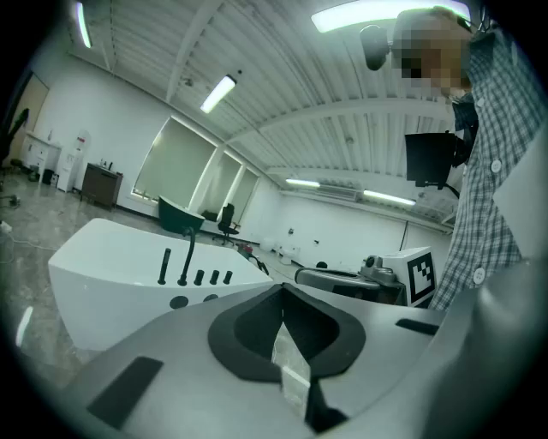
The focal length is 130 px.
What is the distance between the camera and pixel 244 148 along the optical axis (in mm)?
3684

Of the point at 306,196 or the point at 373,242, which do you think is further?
the point at 306,196

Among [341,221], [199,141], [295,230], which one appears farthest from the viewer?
[295,230]

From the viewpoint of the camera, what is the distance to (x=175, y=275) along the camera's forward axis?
1045 millimetres

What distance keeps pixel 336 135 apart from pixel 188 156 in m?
3.62

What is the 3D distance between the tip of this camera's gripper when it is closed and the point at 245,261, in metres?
1.46

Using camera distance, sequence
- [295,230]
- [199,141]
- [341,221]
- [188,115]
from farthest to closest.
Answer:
[295,230] > [341,221] > [199,141] > [188,115]

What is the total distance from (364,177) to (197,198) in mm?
4343

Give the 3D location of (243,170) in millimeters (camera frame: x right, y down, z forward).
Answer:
(-1162, -1621, 4210)

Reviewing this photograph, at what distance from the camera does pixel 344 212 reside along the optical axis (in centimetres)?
396.5

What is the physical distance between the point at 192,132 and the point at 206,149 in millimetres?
641

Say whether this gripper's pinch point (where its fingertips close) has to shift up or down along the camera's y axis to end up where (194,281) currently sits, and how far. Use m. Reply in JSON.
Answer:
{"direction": "down", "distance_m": 0.327}

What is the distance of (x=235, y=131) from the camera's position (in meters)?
3.01

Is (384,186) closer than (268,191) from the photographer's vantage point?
Yes

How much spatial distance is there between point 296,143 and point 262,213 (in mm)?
3132

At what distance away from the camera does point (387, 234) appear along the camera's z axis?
3.03 metres

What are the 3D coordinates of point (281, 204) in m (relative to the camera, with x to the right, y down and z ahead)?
(0.170, -0.565, 5.639)

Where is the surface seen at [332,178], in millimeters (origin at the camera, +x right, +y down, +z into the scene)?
(1547, -1081, 3379)

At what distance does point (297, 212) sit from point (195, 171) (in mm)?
3810

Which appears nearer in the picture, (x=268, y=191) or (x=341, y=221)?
(x=341, y=221)

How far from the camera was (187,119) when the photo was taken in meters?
2.52

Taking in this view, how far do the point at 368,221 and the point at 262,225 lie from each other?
386.5 cm

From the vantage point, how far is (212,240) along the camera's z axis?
337.9 centimetres

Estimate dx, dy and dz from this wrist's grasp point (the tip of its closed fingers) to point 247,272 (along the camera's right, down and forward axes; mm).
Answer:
(-337, 541, 1203)

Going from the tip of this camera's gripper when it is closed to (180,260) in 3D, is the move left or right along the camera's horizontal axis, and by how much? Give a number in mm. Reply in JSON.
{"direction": "left", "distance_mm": 995}

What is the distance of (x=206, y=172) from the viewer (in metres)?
3.41

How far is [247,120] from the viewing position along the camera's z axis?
86.68 inches
